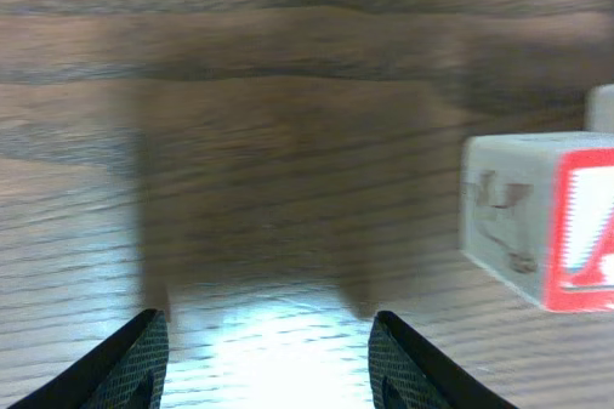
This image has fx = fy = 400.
Prompt: Q: fingertip offset to the red-lettered block located at (557, 185) in gripper frame?
(A) 2.0 inches to the right, 1.7 inches down, 0.4 inches back
(B) 2.0 inches to the right, 1.7 inches up, 0.4 inches back
(C) 2.0 inches to the left, 1.7 inches down, 0.4 inches back
(D) 2.0 inches to the left, 1.7 inches up, 0.4 inches back
Response: B

